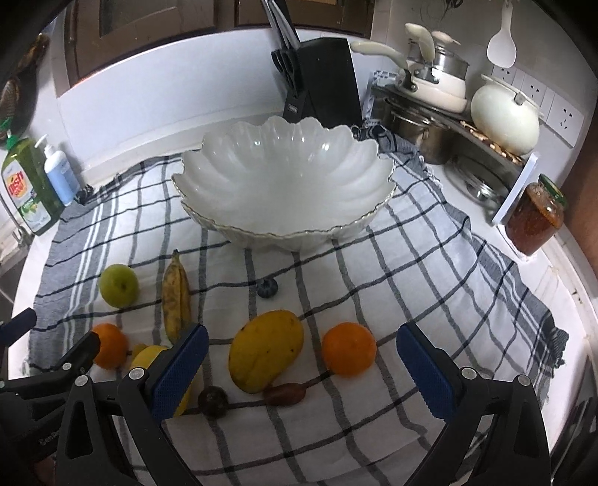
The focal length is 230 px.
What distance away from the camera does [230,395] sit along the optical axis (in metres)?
0.165

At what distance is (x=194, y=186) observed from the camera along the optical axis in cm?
26.5

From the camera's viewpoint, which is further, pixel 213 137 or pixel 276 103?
pixel 276 103

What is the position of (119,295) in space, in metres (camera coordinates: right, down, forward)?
(-0.189, 0.040, 0.181)

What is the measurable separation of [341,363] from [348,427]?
6.2cm

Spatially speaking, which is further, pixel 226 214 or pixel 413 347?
pixel 226 214

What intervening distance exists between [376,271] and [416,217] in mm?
126

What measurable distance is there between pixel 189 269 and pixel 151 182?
237 millimetres

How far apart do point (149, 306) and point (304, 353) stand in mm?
172

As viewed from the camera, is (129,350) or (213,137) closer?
(129,350)

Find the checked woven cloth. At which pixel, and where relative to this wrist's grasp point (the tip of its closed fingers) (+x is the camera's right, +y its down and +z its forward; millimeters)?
[430, 277], offset (155, -12, 122)

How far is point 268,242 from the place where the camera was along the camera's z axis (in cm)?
21.0

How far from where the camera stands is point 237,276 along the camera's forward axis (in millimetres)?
239

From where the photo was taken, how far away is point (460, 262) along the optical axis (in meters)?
0.262

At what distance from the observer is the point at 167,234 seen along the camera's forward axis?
0.883 ft

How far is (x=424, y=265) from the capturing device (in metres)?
0.260

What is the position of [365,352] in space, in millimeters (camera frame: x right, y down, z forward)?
(51, 76, 169)

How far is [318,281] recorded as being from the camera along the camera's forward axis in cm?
24.1
